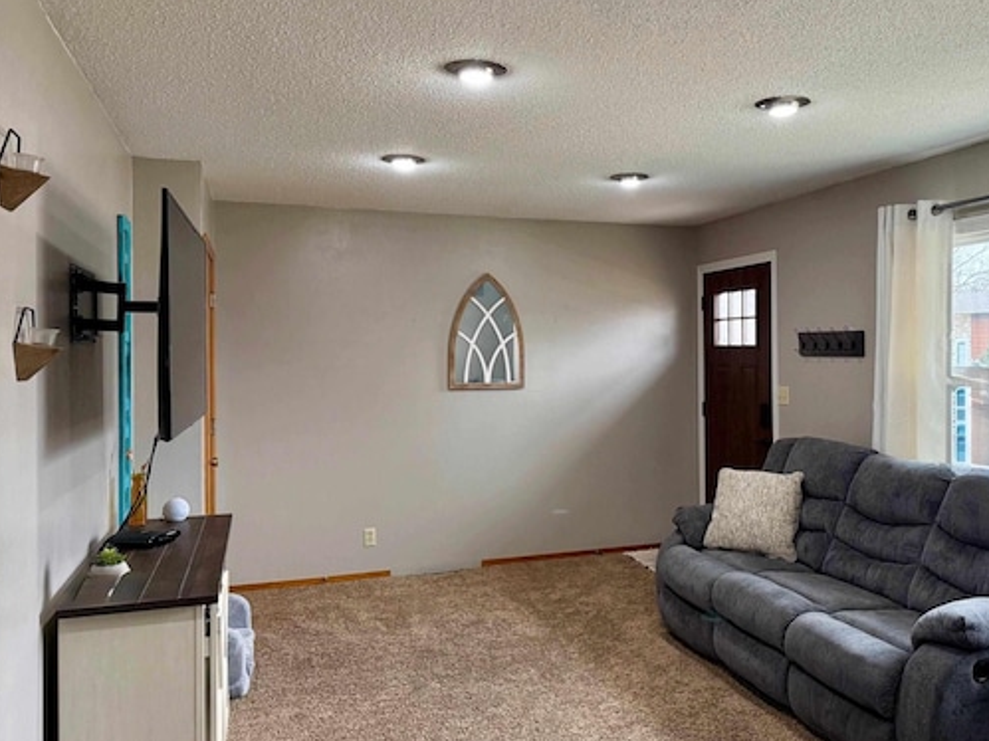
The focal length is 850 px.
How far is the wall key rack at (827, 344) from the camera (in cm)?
483.2
